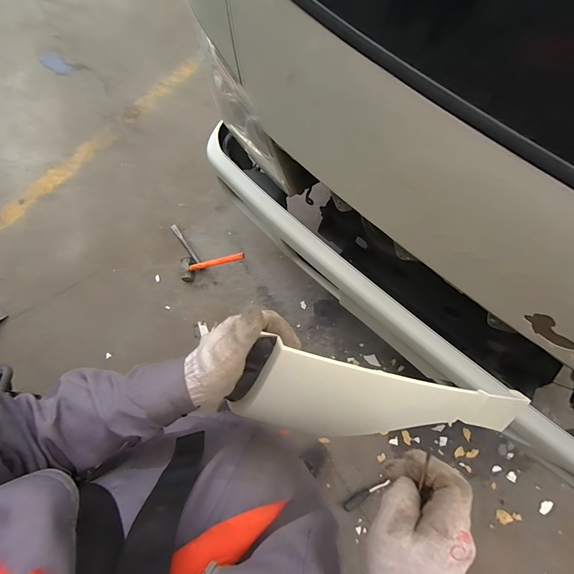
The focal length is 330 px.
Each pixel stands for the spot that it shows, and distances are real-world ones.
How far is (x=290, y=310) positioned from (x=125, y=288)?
76.9 cm

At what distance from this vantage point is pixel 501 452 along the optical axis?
1279 mm

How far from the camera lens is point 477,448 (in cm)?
128.4

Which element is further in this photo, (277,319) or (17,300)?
(17,300)

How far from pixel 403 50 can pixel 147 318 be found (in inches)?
55.94

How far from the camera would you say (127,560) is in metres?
0.20

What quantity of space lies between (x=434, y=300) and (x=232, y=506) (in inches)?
33.38

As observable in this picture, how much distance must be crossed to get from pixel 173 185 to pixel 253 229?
50.6 centimetres

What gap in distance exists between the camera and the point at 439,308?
0.97 meters

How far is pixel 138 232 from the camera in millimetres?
1574

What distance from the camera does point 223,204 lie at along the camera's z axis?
1693 millimetres

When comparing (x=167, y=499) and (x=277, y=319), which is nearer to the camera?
(x=167, y=499)

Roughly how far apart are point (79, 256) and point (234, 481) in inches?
61.48

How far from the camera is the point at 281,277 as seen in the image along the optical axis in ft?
5.05

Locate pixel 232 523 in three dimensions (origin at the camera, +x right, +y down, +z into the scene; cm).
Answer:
(-4.4, 19.2, 26.5)

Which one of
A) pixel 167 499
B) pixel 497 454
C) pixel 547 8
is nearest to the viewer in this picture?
pixel 167 499

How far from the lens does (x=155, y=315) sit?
1.50 m

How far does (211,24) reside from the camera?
666mm

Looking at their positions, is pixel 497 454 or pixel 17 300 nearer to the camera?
pixel 497 454

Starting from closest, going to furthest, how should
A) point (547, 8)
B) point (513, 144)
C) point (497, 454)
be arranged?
point (547, 8) → point (513, 144) → point (497, 454)

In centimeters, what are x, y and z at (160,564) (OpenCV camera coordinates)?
(-7.9, 17.3, 20.4)

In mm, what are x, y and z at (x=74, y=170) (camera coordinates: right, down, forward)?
(-1130, -620, 1733)

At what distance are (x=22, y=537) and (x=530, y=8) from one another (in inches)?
22.80
